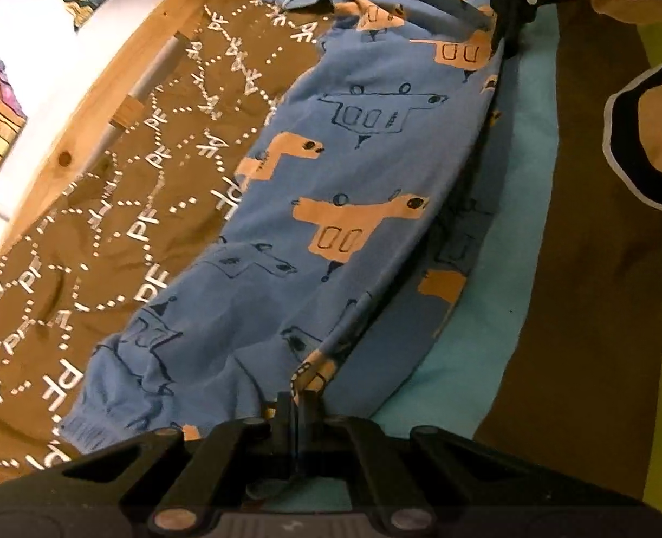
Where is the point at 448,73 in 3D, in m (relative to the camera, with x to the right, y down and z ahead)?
(0.086, -0.139, 0.253)

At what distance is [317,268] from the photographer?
0.224 metres

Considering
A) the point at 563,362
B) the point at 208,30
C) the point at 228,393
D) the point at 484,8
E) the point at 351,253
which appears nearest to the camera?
the point at 563,362

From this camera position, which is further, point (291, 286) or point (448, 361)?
point (291, 286)

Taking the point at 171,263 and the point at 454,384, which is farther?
the point at 171,263

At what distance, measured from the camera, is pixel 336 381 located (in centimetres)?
16.6

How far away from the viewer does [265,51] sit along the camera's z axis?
38.1 centimetres

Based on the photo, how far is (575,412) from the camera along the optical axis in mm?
117

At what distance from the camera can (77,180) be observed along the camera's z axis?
0.418m

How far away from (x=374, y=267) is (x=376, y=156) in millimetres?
95

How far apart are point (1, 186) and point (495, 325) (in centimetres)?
60.6

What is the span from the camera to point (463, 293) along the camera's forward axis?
0.182 m

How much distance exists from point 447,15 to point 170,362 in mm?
314

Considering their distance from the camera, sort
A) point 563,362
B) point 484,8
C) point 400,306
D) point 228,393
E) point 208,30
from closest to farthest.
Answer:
1. point 563,362
2. point 228,393
3. point 400,306
4. point 484,8
5. point 208,30

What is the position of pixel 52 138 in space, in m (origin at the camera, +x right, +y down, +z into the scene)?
(-0.402, -0.205, 0.466)

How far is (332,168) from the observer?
0.263 m

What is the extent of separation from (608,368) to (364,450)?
104mm

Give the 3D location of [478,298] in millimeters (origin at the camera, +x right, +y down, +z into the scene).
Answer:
(69, 13, 178)

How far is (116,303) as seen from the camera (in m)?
0.265

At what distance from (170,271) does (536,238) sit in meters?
0.240

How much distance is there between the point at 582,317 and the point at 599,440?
5.4 cm

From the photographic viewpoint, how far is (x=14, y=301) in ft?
0.951

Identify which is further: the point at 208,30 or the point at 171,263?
the point at 208,30
